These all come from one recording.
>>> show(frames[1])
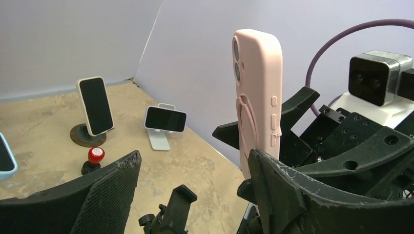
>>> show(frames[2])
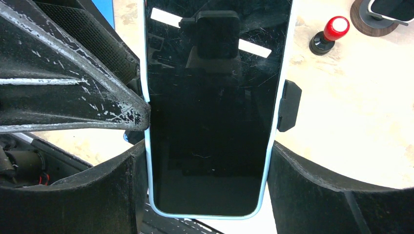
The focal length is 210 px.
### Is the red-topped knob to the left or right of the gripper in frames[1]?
left

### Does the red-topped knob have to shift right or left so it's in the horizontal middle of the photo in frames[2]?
left

